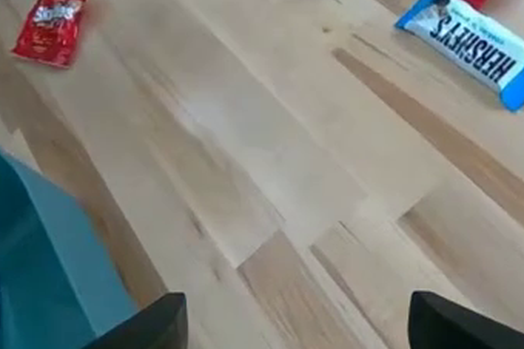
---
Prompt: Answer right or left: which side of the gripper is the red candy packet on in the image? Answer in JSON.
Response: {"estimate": "left"}

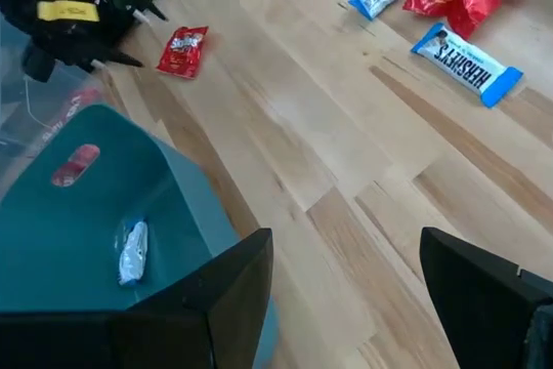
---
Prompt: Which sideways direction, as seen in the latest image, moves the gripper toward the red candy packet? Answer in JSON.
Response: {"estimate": "left"}

